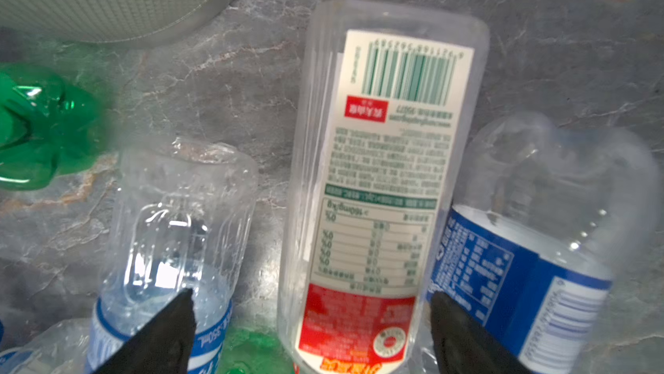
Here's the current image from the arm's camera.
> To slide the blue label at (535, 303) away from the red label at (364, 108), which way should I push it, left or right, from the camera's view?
Right.
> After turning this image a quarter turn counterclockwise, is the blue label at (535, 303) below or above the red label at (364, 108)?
Above.
